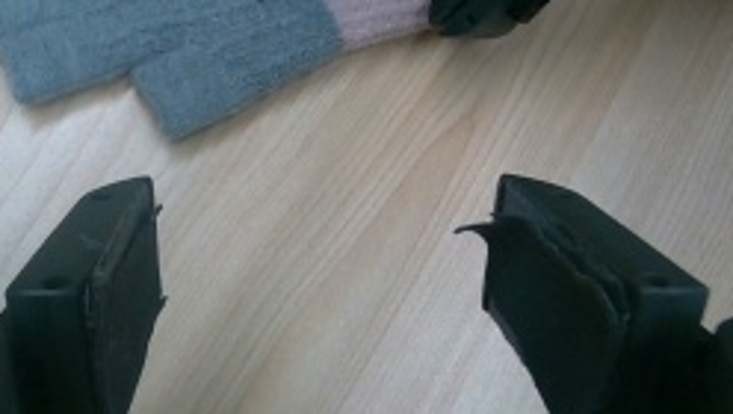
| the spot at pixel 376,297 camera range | 0.196 m |
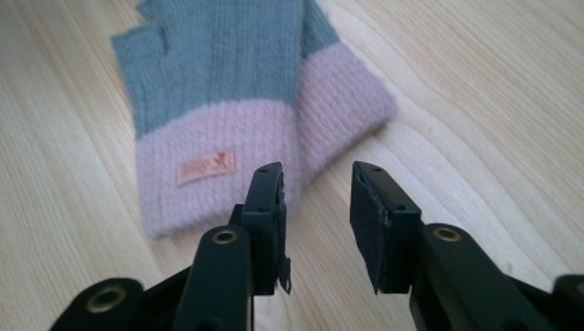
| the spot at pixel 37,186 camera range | 0.165 m |
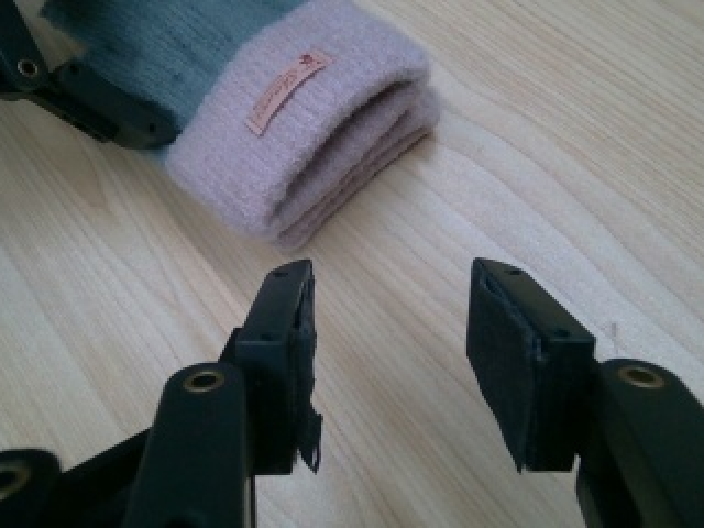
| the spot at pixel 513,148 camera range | 0.172 m |
